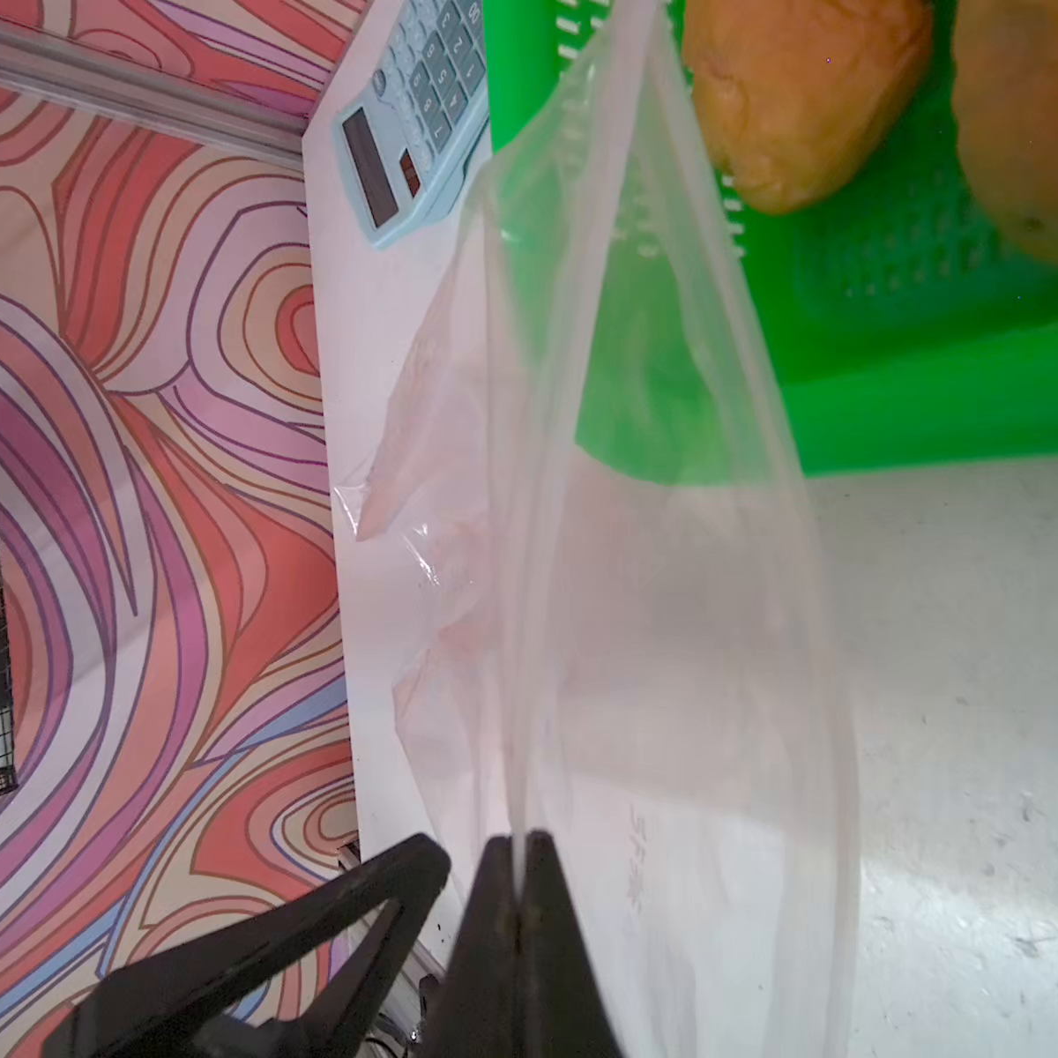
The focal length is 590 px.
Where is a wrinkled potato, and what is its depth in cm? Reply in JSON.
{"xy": [809, 71], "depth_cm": 14.8}
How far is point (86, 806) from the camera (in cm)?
53.1
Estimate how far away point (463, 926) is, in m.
0.072
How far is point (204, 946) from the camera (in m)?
0.135
